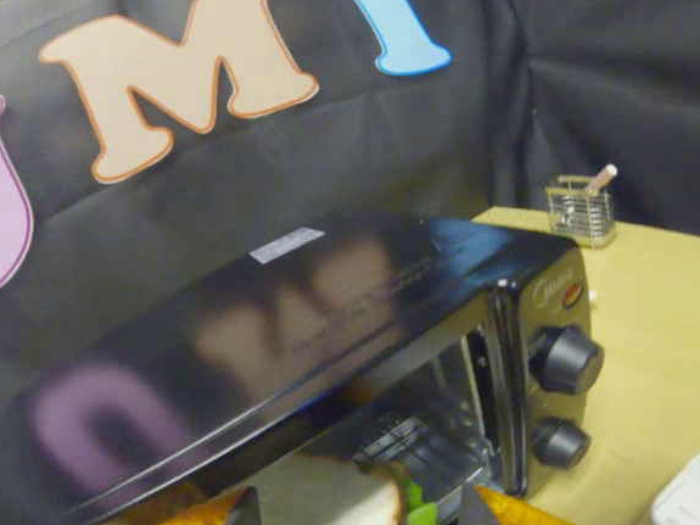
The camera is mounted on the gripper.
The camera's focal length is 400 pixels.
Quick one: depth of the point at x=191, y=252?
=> 52.9 cm from the camera.
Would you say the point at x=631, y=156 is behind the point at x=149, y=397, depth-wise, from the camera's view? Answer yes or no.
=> Yes.
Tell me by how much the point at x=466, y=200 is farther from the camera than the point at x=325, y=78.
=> Something like 17.5 cm.
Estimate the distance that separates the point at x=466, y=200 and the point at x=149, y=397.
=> Looks like 70.7 cm.
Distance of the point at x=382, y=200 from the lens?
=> Roughly 65.1 cm.
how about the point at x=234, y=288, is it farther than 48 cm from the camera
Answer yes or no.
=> No.
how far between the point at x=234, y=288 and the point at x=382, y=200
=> Straight line: 46.3 cm.
